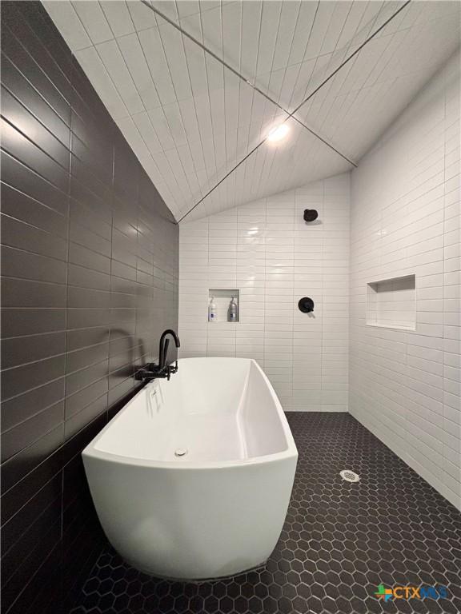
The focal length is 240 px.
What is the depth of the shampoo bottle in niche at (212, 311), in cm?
309.6
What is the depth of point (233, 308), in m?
3.023
